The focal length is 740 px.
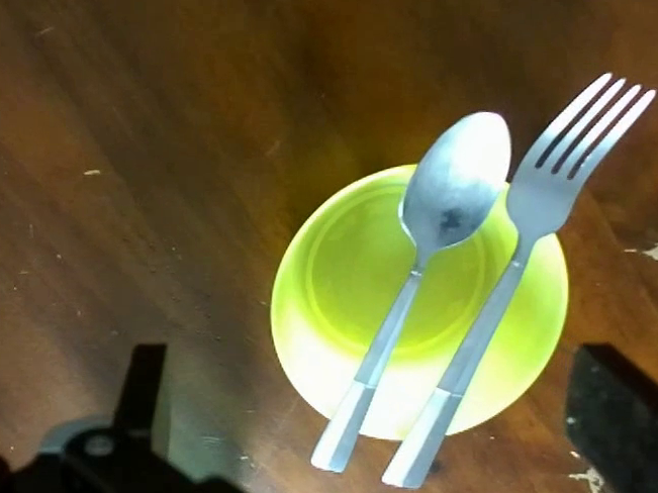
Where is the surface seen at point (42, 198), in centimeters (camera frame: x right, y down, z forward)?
(-12.7, -2.2, 31.9)

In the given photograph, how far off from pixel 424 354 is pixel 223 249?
106mm

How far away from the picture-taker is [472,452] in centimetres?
38.8

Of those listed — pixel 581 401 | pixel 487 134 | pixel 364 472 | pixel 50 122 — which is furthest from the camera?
pixel 364 472

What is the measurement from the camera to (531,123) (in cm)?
33.9

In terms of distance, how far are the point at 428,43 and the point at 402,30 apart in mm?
12

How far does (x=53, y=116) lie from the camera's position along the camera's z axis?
310 millimetres

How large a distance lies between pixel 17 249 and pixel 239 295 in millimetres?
104

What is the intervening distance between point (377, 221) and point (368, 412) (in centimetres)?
8.6

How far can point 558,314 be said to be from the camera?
0.32 metres

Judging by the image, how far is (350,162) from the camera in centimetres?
33.3

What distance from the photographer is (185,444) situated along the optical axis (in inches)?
14.37

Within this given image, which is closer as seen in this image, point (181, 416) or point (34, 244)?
point (34, 244)

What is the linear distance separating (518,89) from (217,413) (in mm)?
203

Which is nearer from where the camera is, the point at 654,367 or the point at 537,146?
the point at 537,146

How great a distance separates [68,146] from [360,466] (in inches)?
8.44

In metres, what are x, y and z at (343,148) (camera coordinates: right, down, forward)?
(0.005, -0.043, 0.331)

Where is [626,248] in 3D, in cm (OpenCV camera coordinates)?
(13.5, 0.1, 36.4)

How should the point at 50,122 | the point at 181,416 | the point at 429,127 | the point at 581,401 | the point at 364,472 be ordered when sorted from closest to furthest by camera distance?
the point at 581,401
the point at 50,122
the point at 429,127
the point at 181,416
the point at 364,472

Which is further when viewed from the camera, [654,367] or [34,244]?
[654,367]

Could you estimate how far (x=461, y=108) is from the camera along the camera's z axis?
0.33 metres

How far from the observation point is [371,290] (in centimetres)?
34.9

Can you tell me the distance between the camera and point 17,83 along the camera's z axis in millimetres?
303
